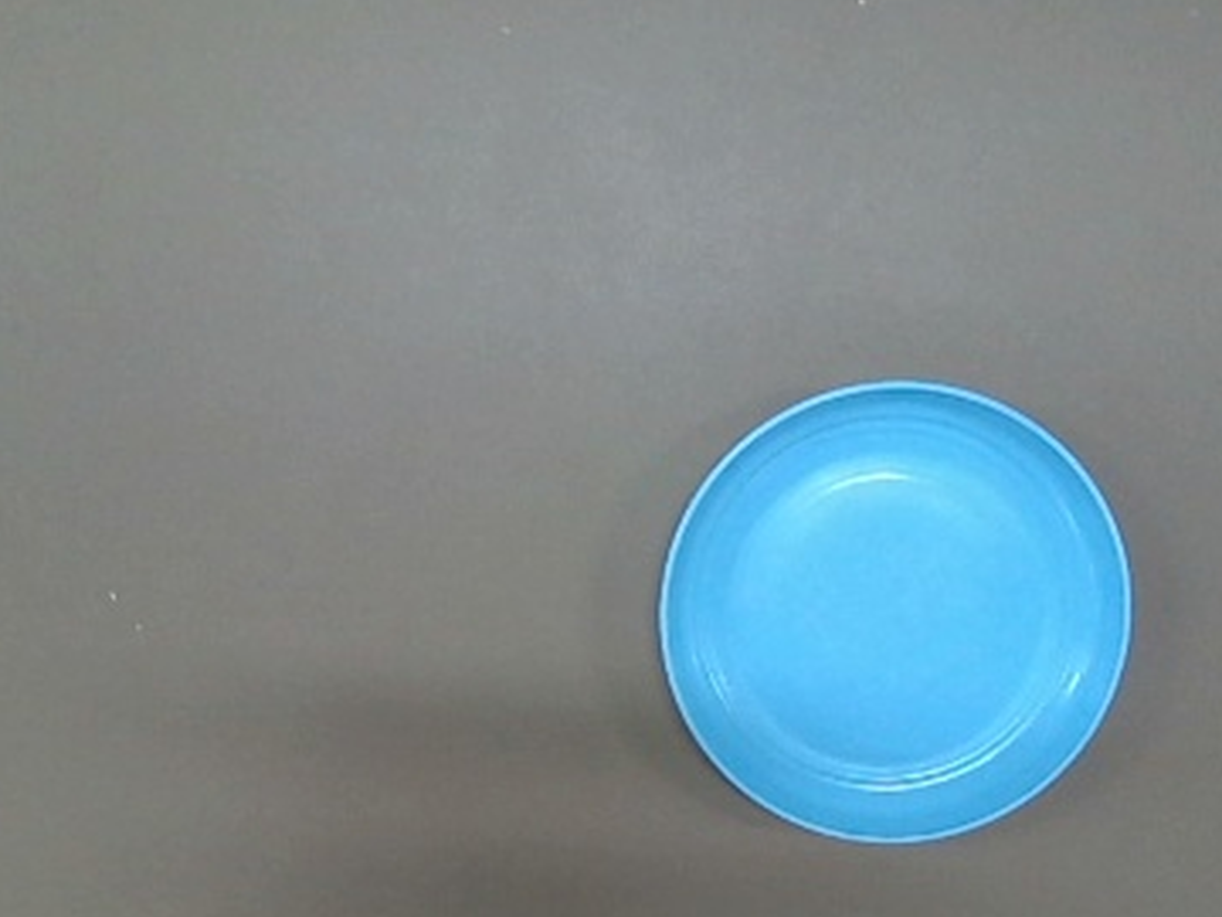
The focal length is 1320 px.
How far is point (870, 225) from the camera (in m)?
0.56
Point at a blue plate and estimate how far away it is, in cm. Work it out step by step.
Pixel: (901, 572)
Edge pixels: (663, 611), (1128, 611)
Size in the image = 1128 − 663 = 465 px
Physical size ≈ 19.5 cm
Depth = focal length × physical size / size in the image = 1320 × 19.5 / 465 = 55.4 cm
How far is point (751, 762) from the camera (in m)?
0.57
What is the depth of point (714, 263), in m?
0.56
